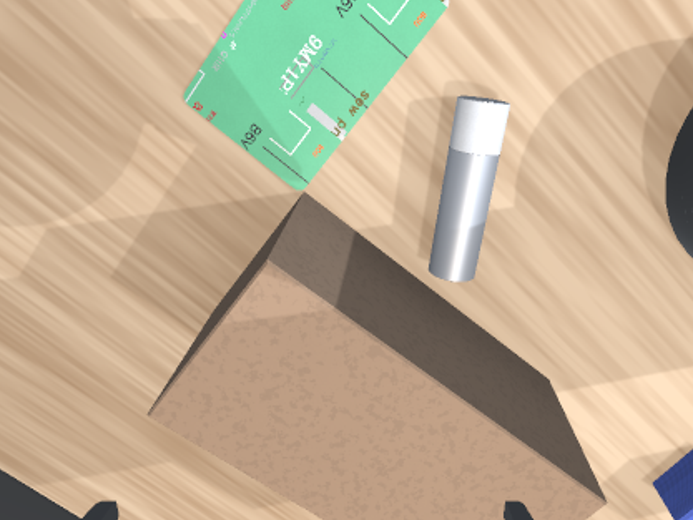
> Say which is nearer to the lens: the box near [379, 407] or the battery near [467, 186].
the box
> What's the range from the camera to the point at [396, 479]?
17.5 cm
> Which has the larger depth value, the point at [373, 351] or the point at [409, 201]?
the point at [409, 201]
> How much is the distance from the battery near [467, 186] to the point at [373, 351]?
7.4 cm
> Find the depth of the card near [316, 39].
20.3 cm
